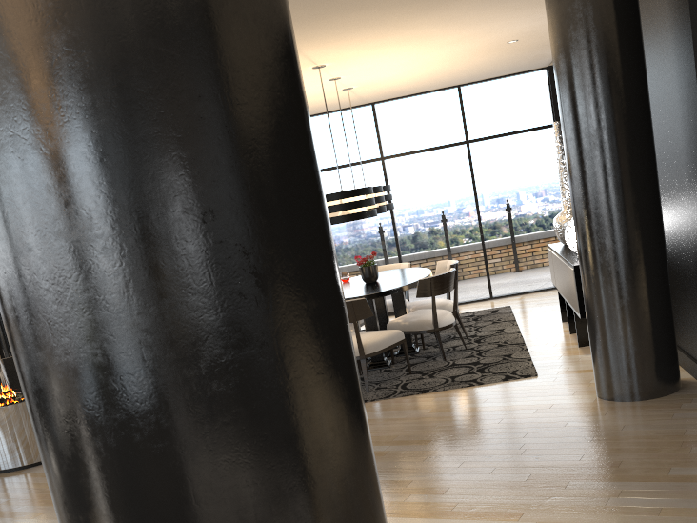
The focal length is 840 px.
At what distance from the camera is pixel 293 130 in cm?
220

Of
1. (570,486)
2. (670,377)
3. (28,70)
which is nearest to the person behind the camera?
(28,70)

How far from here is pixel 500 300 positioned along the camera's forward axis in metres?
10.8

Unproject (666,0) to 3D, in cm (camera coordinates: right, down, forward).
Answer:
(191, -155, 525)

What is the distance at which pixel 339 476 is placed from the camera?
2.19 metres

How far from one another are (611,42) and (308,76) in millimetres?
3369

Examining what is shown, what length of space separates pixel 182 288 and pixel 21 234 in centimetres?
39

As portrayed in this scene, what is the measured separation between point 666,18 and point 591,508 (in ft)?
10.2

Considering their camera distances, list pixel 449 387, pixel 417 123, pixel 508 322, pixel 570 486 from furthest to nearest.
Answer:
pixel 417 123
pixel 508 322
pixel 449 387
pixel 570 486

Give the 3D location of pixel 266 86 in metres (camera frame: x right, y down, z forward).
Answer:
(-0.20, -0.42, 2.14)

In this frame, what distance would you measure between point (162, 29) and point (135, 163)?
0.31 metres

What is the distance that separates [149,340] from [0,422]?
5.17m

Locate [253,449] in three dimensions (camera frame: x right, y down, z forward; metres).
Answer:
(-0.24, 0.47, 2.07)

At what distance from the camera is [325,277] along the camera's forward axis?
7.33 ft

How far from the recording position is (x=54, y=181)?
198 cm

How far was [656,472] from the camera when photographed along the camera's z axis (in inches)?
161

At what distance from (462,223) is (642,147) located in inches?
228

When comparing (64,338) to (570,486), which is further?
(570,486)

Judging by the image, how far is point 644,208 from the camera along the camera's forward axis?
5245 millimetres

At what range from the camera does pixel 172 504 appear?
203cm

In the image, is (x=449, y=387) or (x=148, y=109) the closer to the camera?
(x=148, y=109)

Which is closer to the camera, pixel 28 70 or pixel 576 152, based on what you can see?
pixel 28 70

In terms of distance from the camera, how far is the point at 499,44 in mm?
8086
